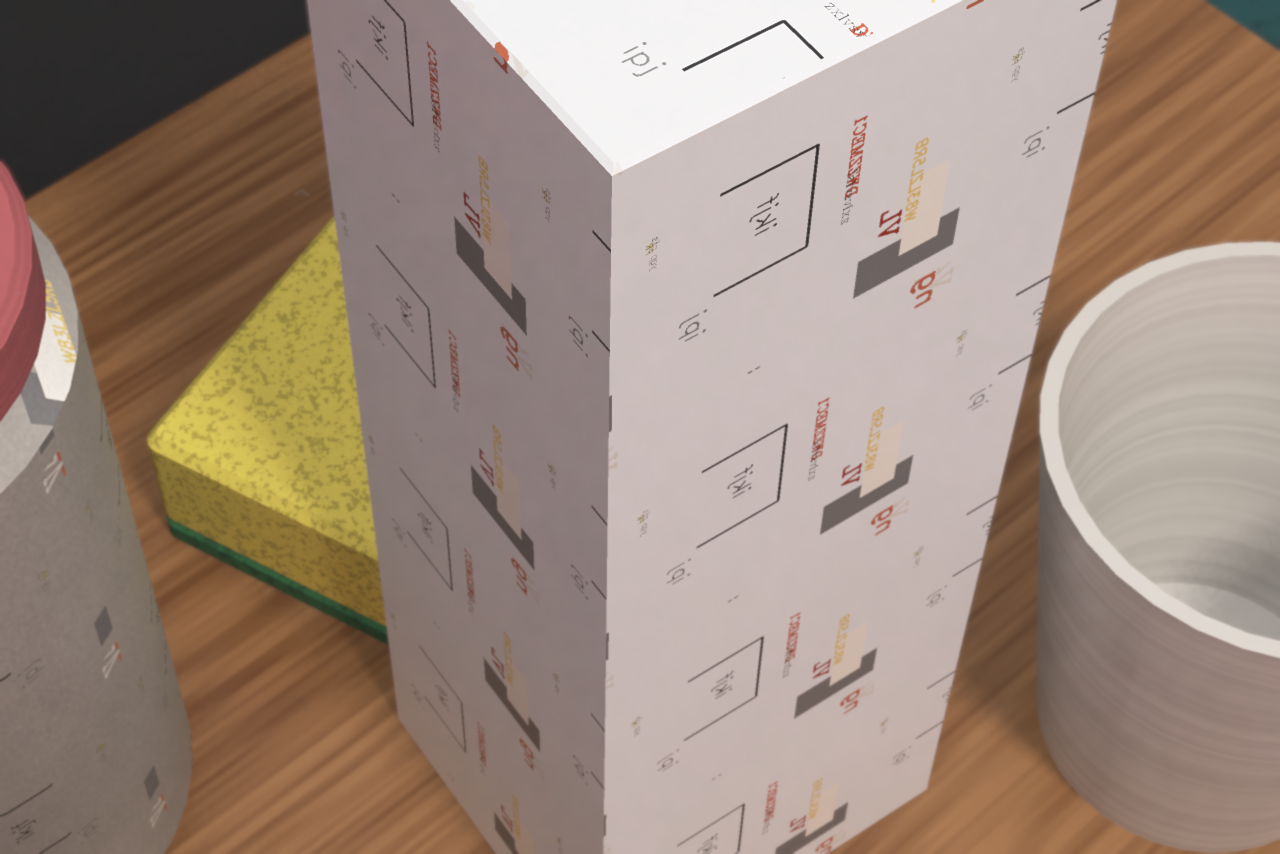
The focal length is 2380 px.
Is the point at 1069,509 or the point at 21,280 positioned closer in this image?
the point at 21,280

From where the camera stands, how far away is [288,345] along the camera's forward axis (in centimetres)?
46.6

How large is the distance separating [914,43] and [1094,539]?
131 millimetres

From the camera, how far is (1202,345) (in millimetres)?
425

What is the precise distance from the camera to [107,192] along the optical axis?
0.533 metres

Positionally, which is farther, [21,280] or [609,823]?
[609,823]

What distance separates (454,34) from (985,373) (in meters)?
0.104

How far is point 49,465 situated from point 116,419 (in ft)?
0.531

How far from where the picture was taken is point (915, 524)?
0.358 m

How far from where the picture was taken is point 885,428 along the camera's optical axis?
1.081 ft

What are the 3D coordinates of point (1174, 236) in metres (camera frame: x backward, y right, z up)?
(-0.531, 0.119, 0.042)

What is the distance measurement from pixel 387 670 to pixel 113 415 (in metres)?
0.086

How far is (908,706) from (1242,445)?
0.086 meters

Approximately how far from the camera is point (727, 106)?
254 millimetres

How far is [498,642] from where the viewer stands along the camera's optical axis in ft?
1.212

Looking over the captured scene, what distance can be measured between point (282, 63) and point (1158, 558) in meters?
0.235

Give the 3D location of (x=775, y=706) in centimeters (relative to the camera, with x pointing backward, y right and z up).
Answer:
(-37.5, 2.1, -4.4)

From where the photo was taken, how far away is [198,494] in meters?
0.457

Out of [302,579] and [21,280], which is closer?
[21,280]

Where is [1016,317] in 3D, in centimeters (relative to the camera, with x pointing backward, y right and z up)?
(-33.0, 5.2, 1.5)

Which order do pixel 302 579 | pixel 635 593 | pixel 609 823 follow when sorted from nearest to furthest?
pixel 635 593
pixel 609 823
pixel 302 579

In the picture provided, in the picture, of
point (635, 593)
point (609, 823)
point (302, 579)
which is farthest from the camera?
point (302, 579)

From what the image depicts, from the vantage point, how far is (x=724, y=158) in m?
0.259
